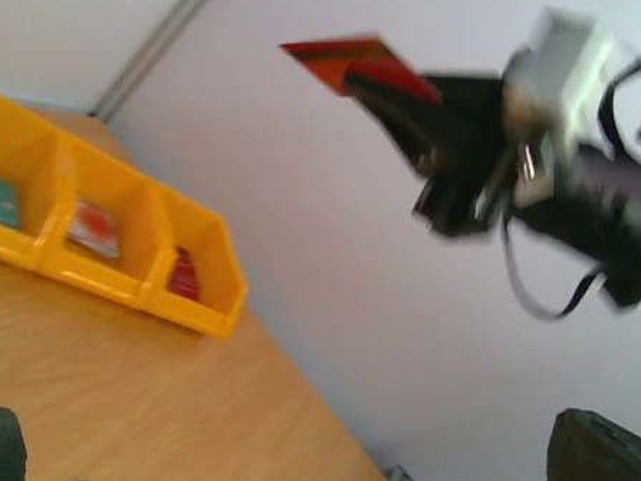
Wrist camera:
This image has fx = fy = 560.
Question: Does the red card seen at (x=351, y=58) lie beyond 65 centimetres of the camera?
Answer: no

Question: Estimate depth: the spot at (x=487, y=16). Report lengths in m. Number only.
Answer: 0.723

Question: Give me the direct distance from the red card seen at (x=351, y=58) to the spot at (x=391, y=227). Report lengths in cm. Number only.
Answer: 50.1

